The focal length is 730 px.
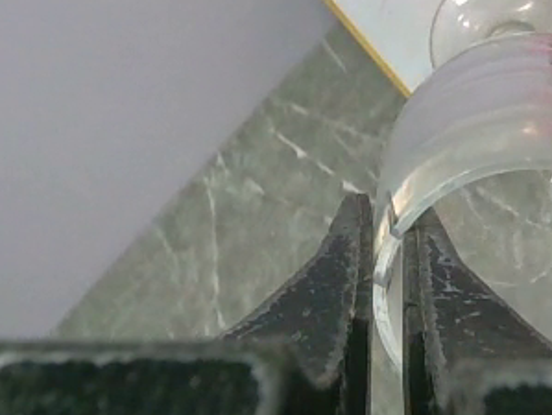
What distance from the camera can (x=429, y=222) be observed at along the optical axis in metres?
0.133

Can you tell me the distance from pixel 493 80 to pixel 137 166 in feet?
2.105

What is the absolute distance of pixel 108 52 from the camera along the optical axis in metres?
0.675

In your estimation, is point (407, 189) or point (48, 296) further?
point (48, 296)

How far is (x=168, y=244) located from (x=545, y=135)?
682mm

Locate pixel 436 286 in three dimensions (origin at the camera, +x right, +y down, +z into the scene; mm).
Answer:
(23, 11, 104)

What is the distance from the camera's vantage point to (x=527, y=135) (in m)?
0.138

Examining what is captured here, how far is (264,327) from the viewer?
90mm

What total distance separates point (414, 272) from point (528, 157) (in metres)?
0.034

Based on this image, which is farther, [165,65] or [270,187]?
[270,187]

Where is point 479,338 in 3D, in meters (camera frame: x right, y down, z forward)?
(0.024, 0.016, 0.086)

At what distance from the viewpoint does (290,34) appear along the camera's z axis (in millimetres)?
799

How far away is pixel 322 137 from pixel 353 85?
7.0cm

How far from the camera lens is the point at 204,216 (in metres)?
0.793

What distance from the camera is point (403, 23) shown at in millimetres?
674

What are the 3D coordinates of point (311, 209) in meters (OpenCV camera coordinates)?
(0.036, 0.001, 0.739)

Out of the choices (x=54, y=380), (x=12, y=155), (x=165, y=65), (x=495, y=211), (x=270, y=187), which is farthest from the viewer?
(x=270, y=187)

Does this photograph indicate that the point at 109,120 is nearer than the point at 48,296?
Yes

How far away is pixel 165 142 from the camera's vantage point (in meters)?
0.774

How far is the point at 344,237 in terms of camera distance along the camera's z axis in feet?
0.414

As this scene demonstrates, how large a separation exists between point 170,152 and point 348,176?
0.624 ft

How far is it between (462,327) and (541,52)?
0.302ft

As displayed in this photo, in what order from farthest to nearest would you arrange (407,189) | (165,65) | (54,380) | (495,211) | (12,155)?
(165,65) > (12,155) > (495,211) > (407,189) > (54,380)
